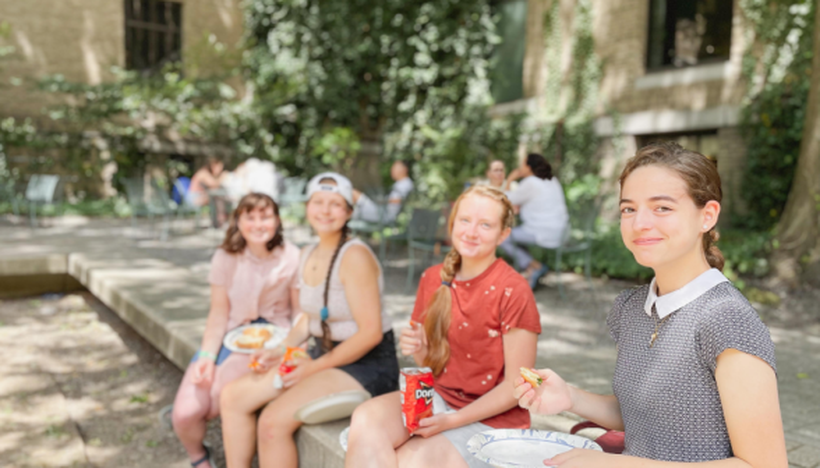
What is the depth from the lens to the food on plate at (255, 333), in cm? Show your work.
Edges: (244, 329), (272, 335)
True size across the view ~ 14.8 cm
Apparent size = sqrt((272 - 244)**2 + (335 - 329)**2) = 29 px
Focal length ~ 680 px
Distance = focal length * true size / apparent size = 680 * 14.8 / 29 = 347.0 cm
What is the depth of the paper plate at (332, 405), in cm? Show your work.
Edges: (295, 416), (370, 397)
True size across the view ~ 32.1 cm
Apparent size = sqrt((370 - 295)**2 + (416 - 397)**2) = 77 px
Distance = focal length * true size / apparent size = 680 * 32.1 / 77 = 283.5 cm
